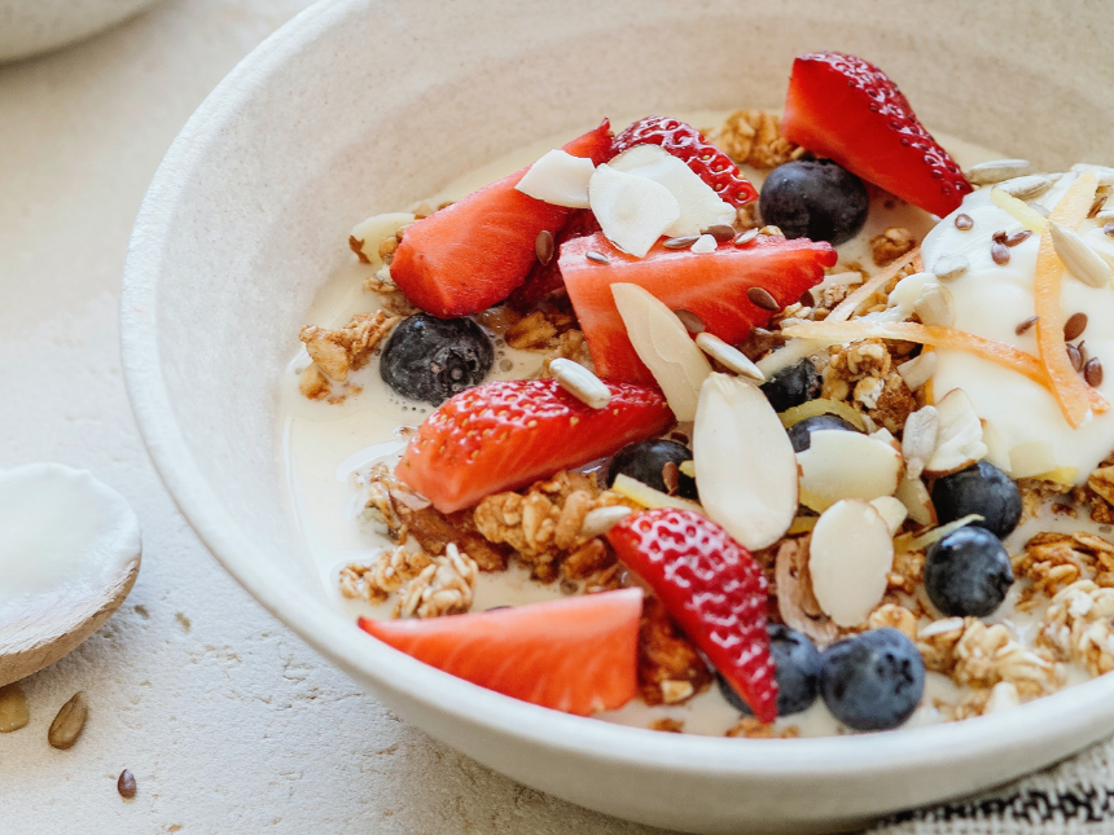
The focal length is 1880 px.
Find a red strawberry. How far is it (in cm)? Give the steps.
Pixel: (522, 436)
Edge pixels: (395, 466), (666, 403)
Size in the image = sqrt((666 - 395)**2 + (466 - 403)**2) = 278 px
Actual size ~ 3.3 cm
Depth = focal length * actual size / size in the image = 1880 * 3.3 / 278 = 22.3 cm
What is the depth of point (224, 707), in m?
0.248
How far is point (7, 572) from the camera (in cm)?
25.0
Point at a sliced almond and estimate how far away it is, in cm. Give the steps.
Pixel: (742, 461)
Edge pixels: (719, 374), (764, 546)
Size in the image = sqrt((764 - 719)**2 + (546 - 374)**2) = 178 px
Actual size ~ 2.1 cm
Depth = focal length * actual size / size in the image = 1880 * 2.1 / 178 = 22.2 cm
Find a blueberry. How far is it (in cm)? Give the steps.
Pixel: (435, 357)
Edge pixels: (378, 367), (492, 347)
Size in the image = sqrt((492 - 378)**2 + (367 - 347)**2) = 116 px
Actual size ~ 1.5 cm
Depth = focal length * actual size / size in the image = 1880 * 1.5 / 116 = 24.3 cm
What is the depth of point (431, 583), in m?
0.223
